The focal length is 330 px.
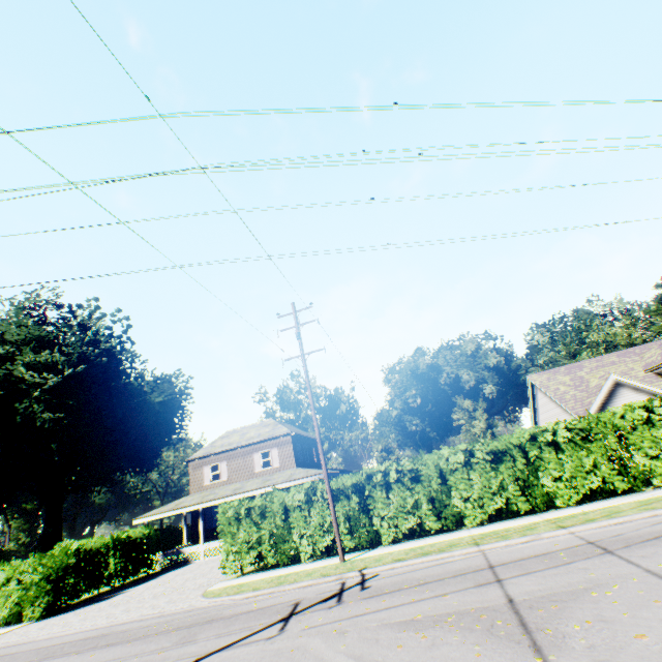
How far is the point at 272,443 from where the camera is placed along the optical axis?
97.8 feet

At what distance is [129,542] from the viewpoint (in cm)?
2328

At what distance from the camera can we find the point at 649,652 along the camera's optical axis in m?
4.25

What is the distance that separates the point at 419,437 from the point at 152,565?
46.2m

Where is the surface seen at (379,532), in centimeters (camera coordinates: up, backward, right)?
(-879, -1447, 210)

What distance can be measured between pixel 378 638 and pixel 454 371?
234ft

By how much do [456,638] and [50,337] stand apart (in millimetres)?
54834

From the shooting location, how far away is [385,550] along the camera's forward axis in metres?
13.2

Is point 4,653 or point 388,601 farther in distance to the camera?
point 4,653

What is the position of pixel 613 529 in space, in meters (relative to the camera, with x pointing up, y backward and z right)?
(-5.71, -9.54, 8.15)

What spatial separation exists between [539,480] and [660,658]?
11009 mm

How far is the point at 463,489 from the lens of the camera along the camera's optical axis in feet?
46.8

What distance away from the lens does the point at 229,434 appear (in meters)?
33.0

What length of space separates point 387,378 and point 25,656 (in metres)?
65.2

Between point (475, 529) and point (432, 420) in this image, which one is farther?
point (432, 420)

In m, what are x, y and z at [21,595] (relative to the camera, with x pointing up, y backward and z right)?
(-13.17, -16.50, -15.44)

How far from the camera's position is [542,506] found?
43.8 feet

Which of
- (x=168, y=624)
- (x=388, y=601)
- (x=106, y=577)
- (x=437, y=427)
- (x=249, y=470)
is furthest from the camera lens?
(x=437, y=427)

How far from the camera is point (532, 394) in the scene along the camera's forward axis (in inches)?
1178

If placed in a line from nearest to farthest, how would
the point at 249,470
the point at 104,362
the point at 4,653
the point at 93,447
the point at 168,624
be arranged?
the point at 168,624 → the point at 4,653 → the point at 249,470 → the point at 104,362 → the point at 93,447

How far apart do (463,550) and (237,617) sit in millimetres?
7211

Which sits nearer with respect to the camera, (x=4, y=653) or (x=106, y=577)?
(x=4, y=653)

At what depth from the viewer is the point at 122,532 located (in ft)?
75.5
